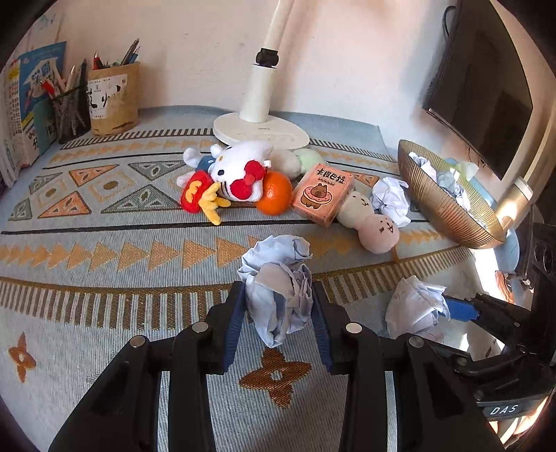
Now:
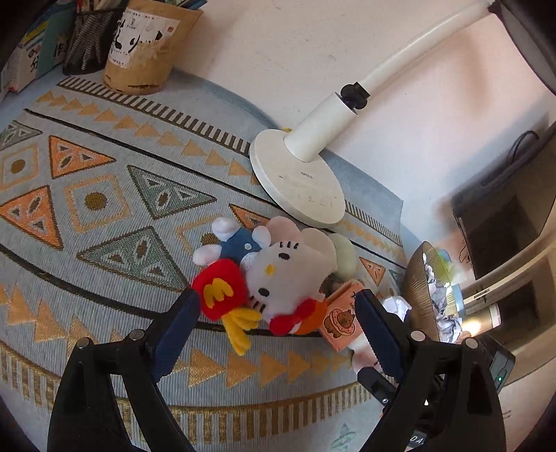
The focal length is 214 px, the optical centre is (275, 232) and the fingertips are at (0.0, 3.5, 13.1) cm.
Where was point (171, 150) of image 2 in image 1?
[155, 149]
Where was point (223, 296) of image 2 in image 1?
[196, 188]
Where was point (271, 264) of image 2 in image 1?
[221, 156]
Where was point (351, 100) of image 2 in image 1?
[265, 61]
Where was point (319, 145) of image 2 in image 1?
[263, 106]
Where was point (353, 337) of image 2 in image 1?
[334, 203]
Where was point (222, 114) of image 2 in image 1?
[186, 121]
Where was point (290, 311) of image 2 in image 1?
[243, 176]
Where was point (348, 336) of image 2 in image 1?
[328, 203]
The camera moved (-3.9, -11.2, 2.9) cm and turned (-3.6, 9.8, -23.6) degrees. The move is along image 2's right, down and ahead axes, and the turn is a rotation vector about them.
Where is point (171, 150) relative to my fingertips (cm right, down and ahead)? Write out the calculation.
Same point in image 1: (155, 149)
Lens distortion: too large to triangulate
Estimated depth ≈ 17.7 cm
Right of the camera ≈ -10.0 cm
Down from the camera ≈ -7.8 cm
Offset = (right, down, depth) − fingertips = (-10.0, -7.8, 17.7) − (0.0, 3.5, 13.1) = (-10.0, -11.3, 4.6) cm
Would the fingertips close on that exact spot? no
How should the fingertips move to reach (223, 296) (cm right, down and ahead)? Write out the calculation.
Same point in image 1: (196, 188)
Lens distortion: small
Without the rotation = (196, 188) rotated by (3.6, -9.8, 23.6) degrees = (181, 132)
Parallax in y = 132 − 296 = -164 px
Pixels from centre = 132 − 232 = -100 px
Depth = (focal length × move down − pixels from centre × move ahead) / parallax = (214 × (-11.2) − (-100) × 2.9) / (-164) = (-2396.8 − (-290)) / (-164) = -2106.8 / (-164) = 12.8 cm
Right of the camera ≈ -3.3 cm
Down from the camera ≈ 4.1 cm
Offset = (right, down, depth) − fingertips = (-3.3, 4.1, 12.8) − (0.0, 3.5, 13.1) = (-3.3, 0.6, -0.3) cm
Would the fingertips close on that exact spot? maybe
